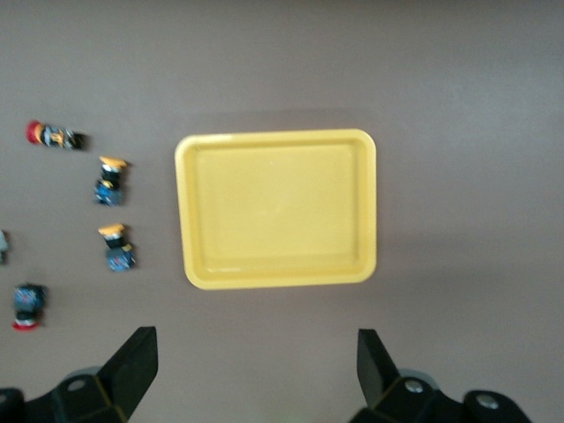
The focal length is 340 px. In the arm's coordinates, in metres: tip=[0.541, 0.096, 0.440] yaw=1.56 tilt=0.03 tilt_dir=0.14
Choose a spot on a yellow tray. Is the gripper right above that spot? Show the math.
Yellow tray: pixel (277, 206)
Where the gripper would land: (274, 210)
Gap right in the image ≈ 0.005 m
Gap up in the image ≈ 0.006 m
Image right, in the arm's axes = (cos(yaw), sin(yaw)) = (cos(1.56), sin(1.56)) = (0.011, 1.000)
Image up, in the arm's axes = (-sin(yaw), cos(yaw)) = (-1.000, 0.011)
Move = gap right · image right + gap up · image up = 0.005 · (0.011, 1.000) + 0.006 · (-1.000, 0.011) = (-0.006, 0.005) m
Goal = tip + move = (0.541, 0.096) + (-0.006, 0.005) = (0.535, 0.101) m
Length of the move = √((-0.006)² + 0.005²) = 0.008 m
Lined up (within 0.02 m)? 0.008 < 0.02, so yes
